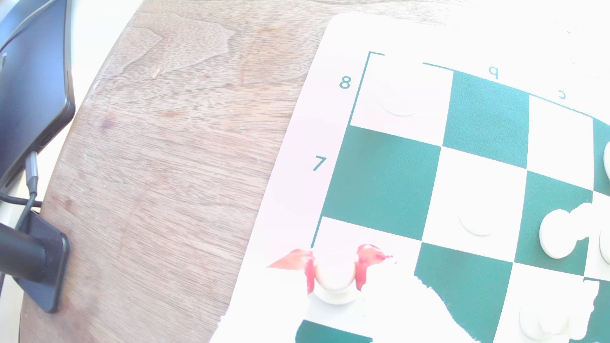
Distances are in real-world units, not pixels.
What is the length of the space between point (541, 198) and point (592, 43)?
107mm

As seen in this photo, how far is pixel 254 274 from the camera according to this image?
133 millimetres

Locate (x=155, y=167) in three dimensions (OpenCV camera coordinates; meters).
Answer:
(-0.071, -0.005, 0.155)

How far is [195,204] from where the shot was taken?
0.15 metres

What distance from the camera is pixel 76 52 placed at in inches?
7.75

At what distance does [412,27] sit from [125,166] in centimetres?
14.4

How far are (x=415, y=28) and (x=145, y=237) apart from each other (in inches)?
5.83

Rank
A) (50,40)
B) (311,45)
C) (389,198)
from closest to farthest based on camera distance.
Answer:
(389,198)
(311,45)
(50,40)

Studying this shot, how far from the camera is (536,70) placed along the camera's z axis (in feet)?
0.48

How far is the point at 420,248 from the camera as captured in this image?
0.428 feet

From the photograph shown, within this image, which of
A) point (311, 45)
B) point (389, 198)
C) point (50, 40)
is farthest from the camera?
point (50, 40)

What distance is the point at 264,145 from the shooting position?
0.496 ft

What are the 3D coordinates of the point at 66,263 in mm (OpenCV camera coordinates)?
(-123, 41, 147)

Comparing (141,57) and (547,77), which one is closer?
(547,77)

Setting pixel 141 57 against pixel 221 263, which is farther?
pixel 141 57

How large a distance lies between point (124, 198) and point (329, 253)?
93mm

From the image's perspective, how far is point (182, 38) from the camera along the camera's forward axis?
0.18m

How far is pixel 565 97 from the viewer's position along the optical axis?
14.1 cm

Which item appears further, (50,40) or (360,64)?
(50,40)

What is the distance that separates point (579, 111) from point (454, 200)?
3.18 inches

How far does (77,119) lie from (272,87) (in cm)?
11.5

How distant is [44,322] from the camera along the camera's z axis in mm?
139

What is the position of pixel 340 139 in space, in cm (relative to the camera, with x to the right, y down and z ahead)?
(0.7, -1.5, 14.7)
